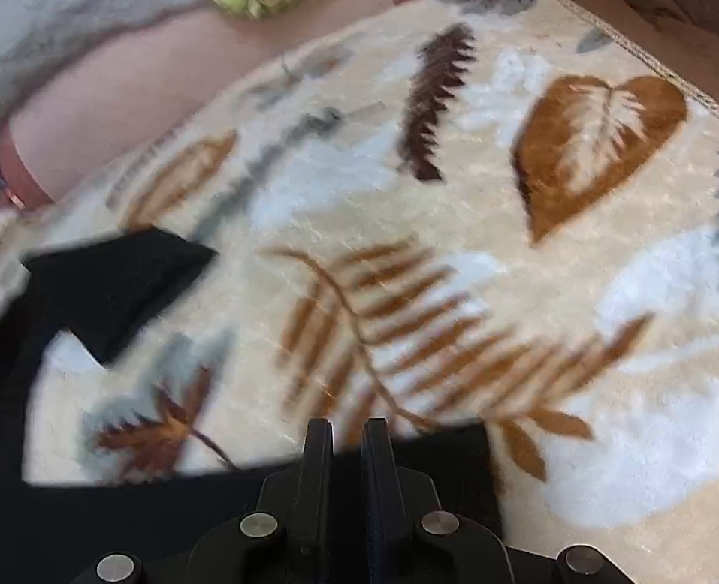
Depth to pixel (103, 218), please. I'd say 44.9 centimetres.
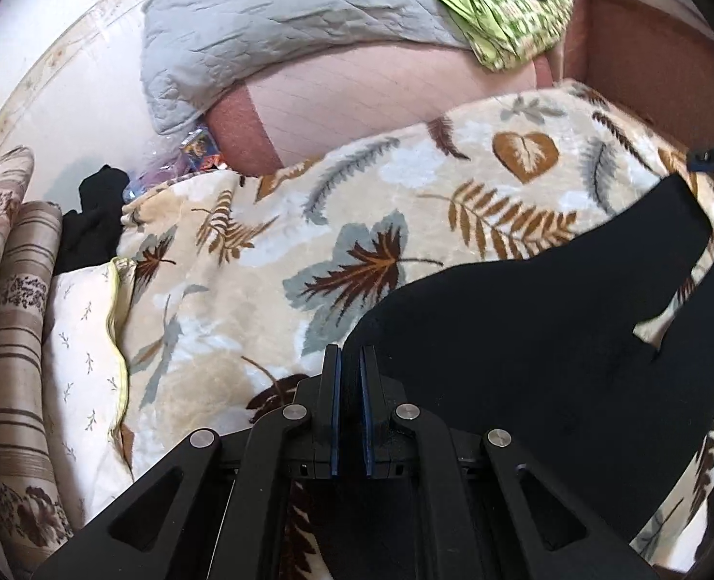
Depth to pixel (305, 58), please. I'd say 38.9 centimetres.
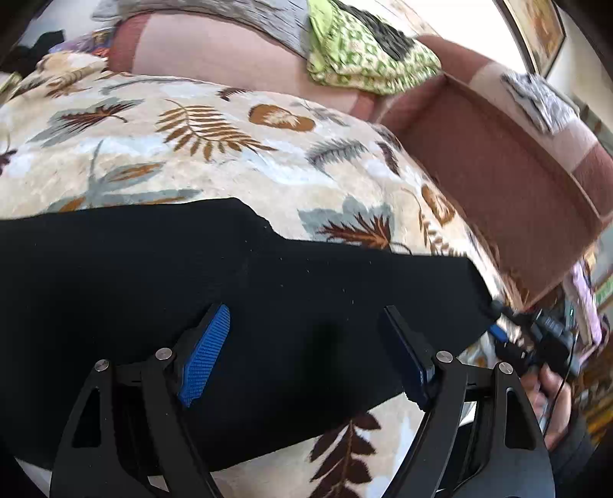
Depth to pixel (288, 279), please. I'd say 14.9 centimetres.
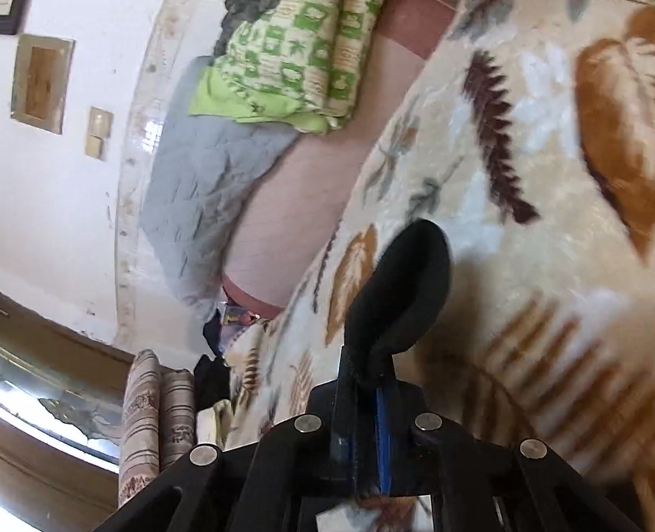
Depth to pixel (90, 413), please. I'd say 111.9 centimetres.
